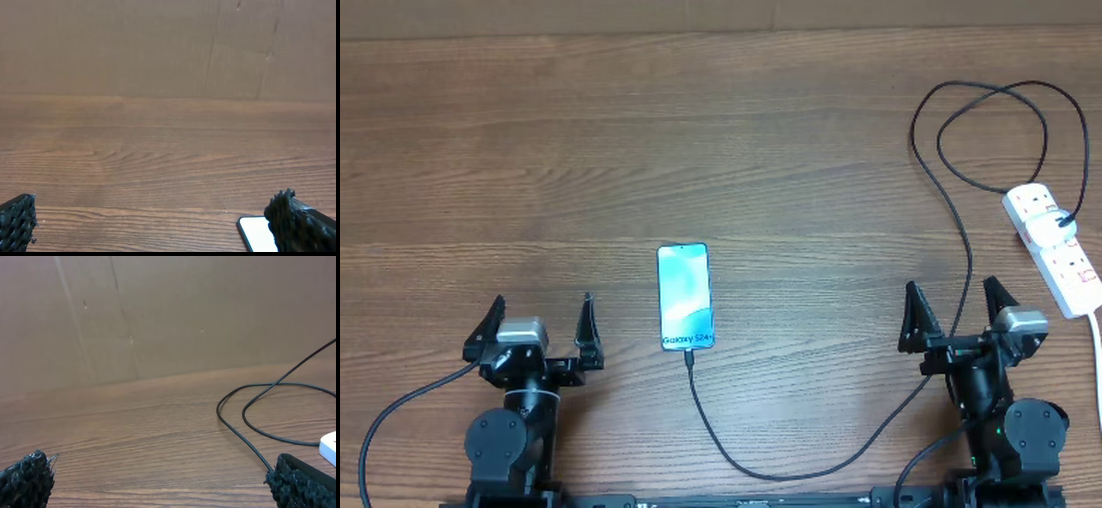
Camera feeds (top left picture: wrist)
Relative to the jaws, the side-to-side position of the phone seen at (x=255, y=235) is 12.8 cm right.
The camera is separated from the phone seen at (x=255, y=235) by 26.0 cm.
